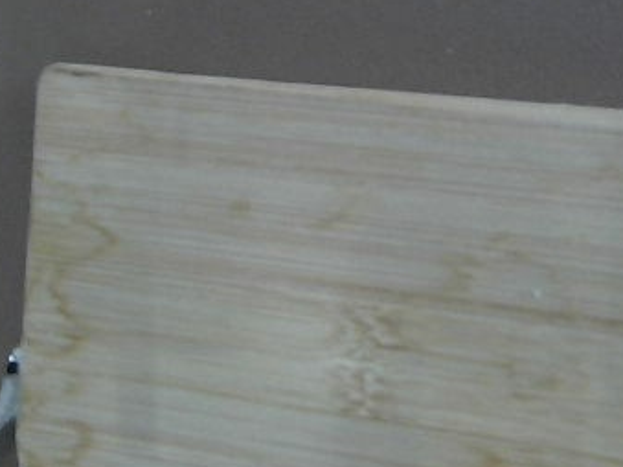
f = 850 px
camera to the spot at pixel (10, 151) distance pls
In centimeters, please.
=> 19.5
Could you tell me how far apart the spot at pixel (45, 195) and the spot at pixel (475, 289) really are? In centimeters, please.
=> 8.8
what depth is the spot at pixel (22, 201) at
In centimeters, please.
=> 19.6
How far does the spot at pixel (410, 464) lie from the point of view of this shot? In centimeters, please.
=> 16.8
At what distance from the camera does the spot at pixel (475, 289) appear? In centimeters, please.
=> 16.2
